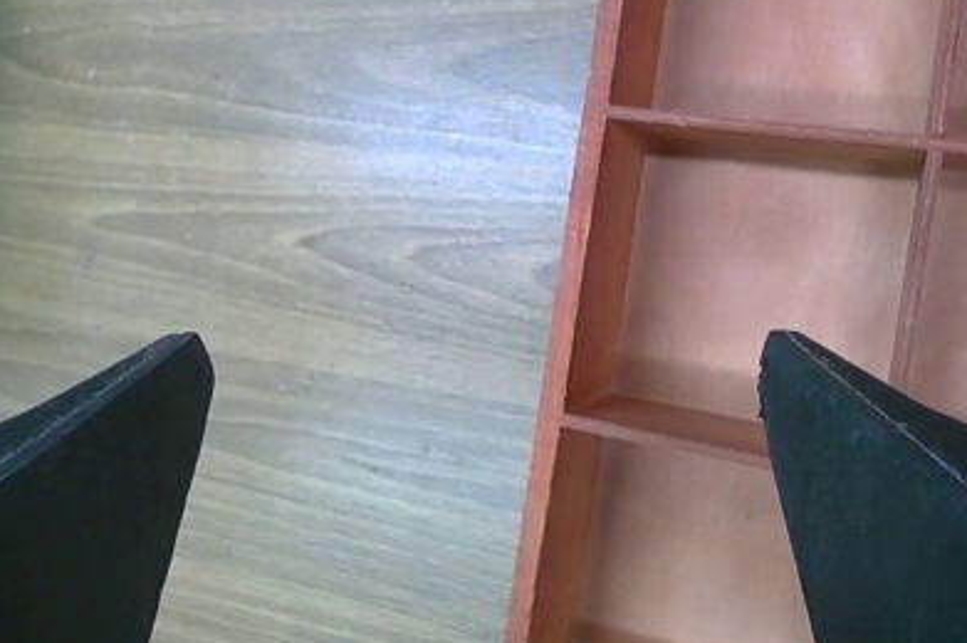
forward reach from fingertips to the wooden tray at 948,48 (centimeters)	10.2
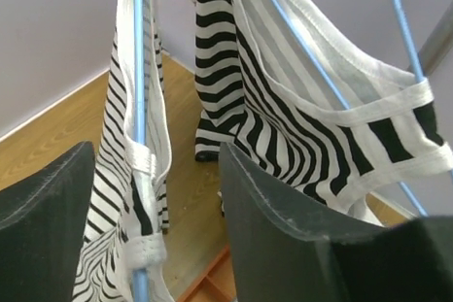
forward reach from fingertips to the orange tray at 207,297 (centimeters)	4.0
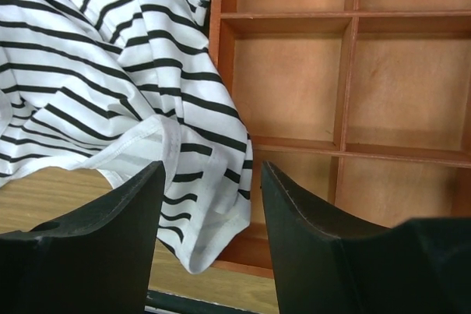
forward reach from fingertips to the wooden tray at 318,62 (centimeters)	10.4
